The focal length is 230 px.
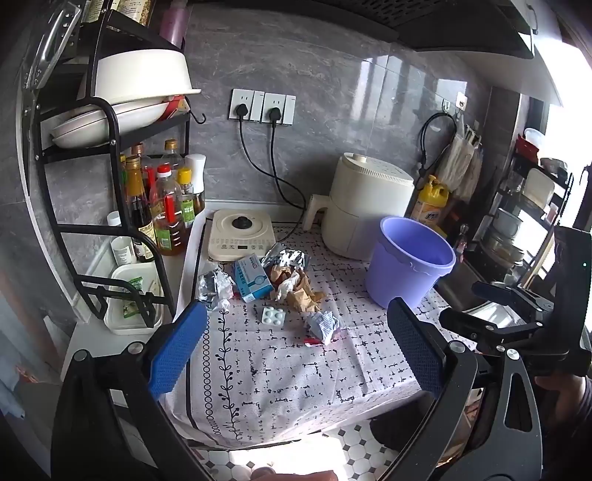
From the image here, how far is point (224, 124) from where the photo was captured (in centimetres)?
55.1

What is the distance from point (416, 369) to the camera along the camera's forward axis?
7.7cm

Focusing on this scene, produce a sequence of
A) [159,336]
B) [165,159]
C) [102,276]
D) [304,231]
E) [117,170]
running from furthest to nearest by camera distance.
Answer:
[304,231] > [165,159] > [102,276] > [117,170] > [159,336]

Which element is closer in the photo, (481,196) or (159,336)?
(159,336)

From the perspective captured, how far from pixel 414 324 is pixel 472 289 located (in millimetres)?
198

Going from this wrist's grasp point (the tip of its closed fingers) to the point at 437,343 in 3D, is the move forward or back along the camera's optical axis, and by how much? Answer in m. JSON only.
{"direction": "back", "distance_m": 0.057}

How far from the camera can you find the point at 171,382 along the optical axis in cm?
7.1

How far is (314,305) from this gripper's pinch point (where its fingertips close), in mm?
303

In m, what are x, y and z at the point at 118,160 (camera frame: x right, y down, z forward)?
(-0.202, -0.087, 0.191)

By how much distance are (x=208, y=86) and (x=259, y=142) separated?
225 millimetres

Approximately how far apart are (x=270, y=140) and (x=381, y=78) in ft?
1.32

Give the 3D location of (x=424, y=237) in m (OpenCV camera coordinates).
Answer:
(0.330, 0.000, 0.514)

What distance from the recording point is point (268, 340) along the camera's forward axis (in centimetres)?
37.6

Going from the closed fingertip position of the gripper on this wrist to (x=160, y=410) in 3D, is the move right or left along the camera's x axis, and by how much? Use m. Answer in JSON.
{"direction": "left", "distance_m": 0.040}

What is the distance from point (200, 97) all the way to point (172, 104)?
174mm

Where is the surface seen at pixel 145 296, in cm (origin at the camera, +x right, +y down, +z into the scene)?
(-24.7, 9.8, 30.7)

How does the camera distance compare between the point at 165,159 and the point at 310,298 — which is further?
the point at 165,159

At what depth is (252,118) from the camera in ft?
1.80

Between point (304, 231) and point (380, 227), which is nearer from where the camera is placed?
point (380, 227)

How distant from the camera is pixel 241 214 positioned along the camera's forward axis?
0.68 m

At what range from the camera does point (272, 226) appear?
64.8 centimetres

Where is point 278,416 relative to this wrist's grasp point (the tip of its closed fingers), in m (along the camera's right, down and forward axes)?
(-0.026, 0.237, 0.134)

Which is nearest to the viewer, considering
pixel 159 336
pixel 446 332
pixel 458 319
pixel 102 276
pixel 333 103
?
pixel 159 336

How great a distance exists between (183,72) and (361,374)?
56.9cm

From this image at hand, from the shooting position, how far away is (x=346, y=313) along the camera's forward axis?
0.46 metres

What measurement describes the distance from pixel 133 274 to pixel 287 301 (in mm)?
344

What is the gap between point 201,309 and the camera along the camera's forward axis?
111mm
